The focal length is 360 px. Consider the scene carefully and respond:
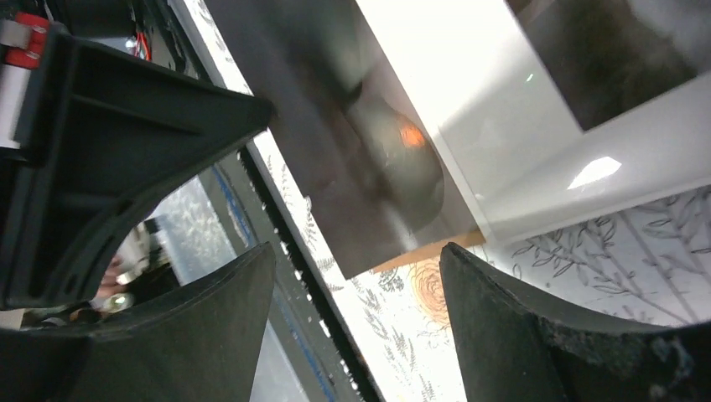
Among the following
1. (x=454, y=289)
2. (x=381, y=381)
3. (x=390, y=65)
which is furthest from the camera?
(x=381, y=381)

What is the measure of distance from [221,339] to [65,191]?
9.2 centimetres

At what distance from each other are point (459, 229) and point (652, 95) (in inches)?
3.28

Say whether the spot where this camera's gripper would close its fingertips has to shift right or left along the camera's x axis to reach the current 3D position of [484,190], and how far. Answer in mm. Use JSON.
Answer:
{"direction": "right", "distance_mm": 50}

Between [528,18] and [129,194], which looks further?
[129,194]

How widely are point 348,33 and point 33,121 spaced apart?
12.4 cm

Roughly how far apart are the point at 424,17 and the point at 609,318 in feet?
0.38

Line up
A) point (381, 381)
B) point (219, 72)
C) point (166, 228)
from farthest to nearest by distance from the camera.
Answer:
1. point (166, 228)
2. point (219, 72)
3. point (381, 381)

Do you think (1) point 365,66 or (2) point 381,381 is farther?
(2) point 381,381

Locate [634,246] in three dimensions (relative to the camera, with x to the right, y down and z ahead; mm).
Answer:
(85, 13, 111)

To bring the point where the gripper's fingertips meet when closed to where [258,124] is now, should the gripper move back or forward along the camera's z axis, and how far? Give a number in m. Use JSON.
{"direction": "forward", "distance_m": 0.027}

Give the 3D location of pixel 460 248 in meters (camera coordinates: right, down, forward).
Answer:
(0.037, 0.016, 0.132)

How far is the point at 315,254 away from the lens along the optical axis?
0.877 feet

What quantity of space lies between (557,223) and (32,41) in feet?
0.63

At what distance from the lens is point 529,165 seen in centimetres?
12.6

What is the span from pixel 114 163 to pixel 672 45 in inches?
7.35

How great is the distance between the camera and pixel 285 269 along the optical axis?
317 mm

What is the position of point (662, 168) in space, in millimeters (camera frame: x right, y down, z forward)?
(84, -10, 99)

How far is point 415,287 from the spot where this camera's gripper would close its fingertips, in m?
0.06

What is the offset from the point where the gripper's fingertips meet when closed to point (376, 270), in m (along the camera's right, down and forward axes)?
(0.011, 0.021, 0.065)

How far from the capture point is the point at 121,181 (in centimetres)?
14.6

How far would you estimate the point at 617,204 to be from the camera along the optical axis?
11.0 centimetres

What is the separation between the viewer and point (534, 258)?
13.7cm

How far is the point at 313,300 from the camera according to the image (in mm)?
302

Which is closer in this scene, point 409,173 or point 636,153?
point 636,153

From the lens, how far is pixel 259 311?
126 mm

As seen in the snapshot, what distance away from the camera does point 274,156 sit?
0.27 m
